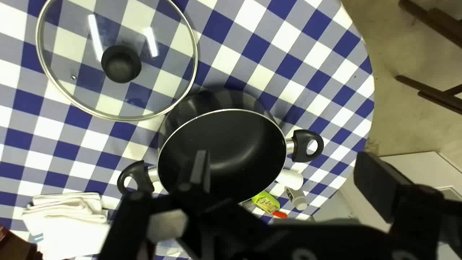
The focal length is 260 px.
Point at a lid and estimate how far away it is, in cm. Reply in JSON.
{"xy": [117, 47], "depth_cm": 41.3}
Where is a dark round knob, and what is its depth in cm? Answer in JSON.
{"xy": [121, 62], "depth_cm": 39.7}
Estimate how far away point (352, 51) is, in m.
0.524
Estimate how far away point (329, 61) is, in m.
0.528
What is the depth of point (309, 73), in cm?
53.4
